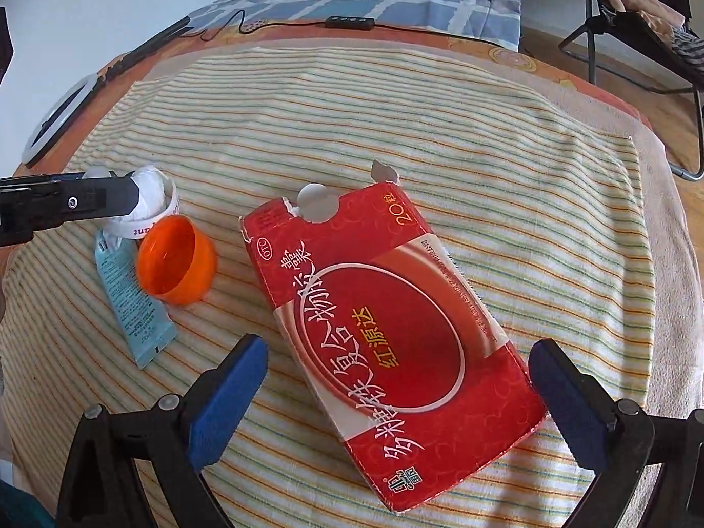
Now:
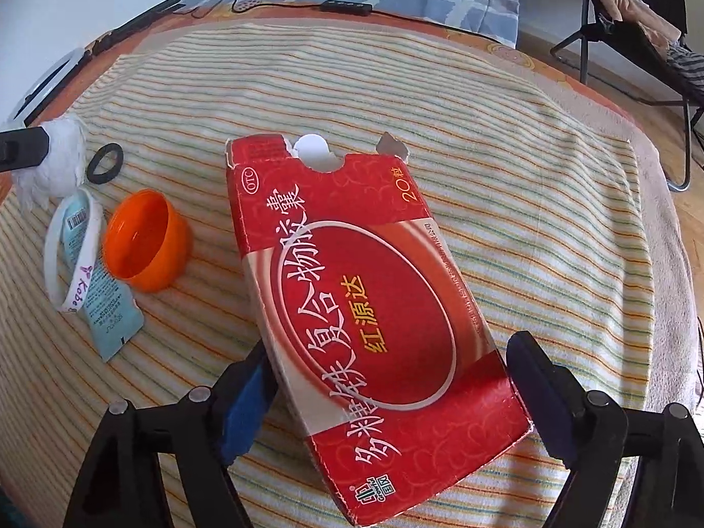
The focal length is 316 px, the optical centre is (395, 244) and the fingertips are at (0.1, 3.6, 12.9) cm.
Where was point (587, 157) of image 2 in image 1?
[586, 158]
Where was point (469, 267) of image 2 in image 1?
[469, 273]
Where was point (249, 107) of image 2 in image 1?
[262, 132]
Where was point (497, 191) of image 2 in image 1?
[495, 200]
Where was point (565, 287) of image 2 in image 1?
[562, 287]
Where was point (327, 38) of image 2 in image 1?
[331, 59]
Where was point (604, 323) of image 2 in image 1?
[602, 320]
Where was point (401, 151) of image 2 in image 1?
[392, 176]
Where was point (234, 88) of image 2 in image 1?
[247, 114]
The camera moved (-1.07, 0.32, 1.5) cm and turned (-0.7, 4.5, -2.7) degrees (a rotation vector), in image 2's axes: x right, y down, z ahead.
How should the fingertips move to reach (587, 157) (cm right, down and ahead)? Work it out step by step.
In image 1: (586, 158)
Lens distortion: noticeable, but triangulation still works here
Without the rotation = (586, 158) rotated by (0.7, -4.5, 2.7) degrees = (558, 166)
Parallax in x = 558 - 587 = -29 px
Pixels from centre = 558 - 395 = 163 px
Depth = (focal length × move right - pixels from centre × move ahead) / parallax = (316 × (-1.07) - 163 × 1.5) / (-29) = (-338.12 - 244.5) / (-29) = -582.62 / (-29) = 20.1 cm
Right of the camera ≈ 14.6 cm
Down from the camera ≈ -6.6 cm
Offset = (right, down, depth) - fingertips = (14.6, -6.6, 20.1) - (0.1, 3.6, 12.9) = (14.5, -10.2, 7.2) cm
Would closing now pinch that exact spot? no
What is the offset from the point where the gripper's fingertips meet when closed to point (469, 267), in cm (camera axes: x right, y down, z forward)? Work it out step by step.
In image 1: (469, 273)
Lens distortion: small
Without the rotation = (469, 273) rotated by (0.7, -4.5, 2.7) degrees = (442, 272)
Parallax in x = 442 - 469 = -27 px
Pixels from centre = 442 - 395 = 47 px
Depth = (focal length × move right - pixels from centre × move ahead) / parallax = (316 × (-1.07) - 47 × 1.5) / (-27) = (-338.12 - 70.5) / (-27) = -408.62 / (-27) = 15.1 cm
Right of the camera = (x - centre x) × depth / focal length = (469 - 395) × 15.1 / 316 = 3.5 cm
Down from the camera = (y - centre y) × depth / focal length = (267 - 244) × 15.1 / 316 = 1.1 cm
Offset = (right, down, depth) - fingertips = (3.5, 1.1, 15.1) - (0.1, 3.6, 12.9) = (3.4, -2.5, 2.2) cm
Would closing now pinch that exact spot? no
